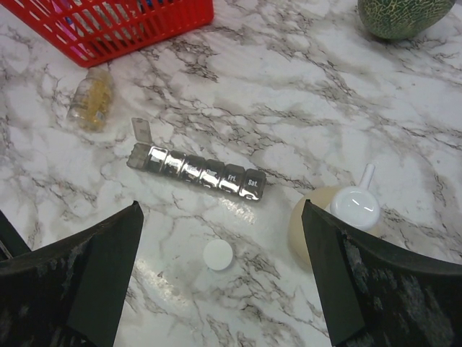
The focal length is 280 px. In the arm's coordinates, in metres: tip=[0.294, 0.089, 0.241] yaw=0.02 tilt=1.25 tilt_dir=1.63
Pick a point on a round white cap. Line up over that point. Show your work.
Round white cap: at (217, 251)
Going straight down, the gripper lands at: (253, 255)
Error right in the picture ≈ -0.045 m
Error up in the picture ≈ 0.006 m
Picture right, in the arm's axes = (cos(yaw), sin(yaw)) = (cos(0.02), sin(0.02)) = (1.000, 0.020)
Picture up, in the arm's axes = (-sin(yaw), cos(yaw)) = (-0.020, 1.000)
Move = error right × picture right + error up × picture up = -0.045 × (1.000, 0.020) + 0.006 × (-0.020, 1.000) = (-0.045, 0.005) m
Goal = tip + move = (0.294, 0.089) + (-0.045, 0.005) = (0.249, 0.094) m
Length of the move = √((-0.045)² + 0.005²) = 0.045 m
Already lined up (within 0.02 m)? 0.045 ≥ 0.02, so no
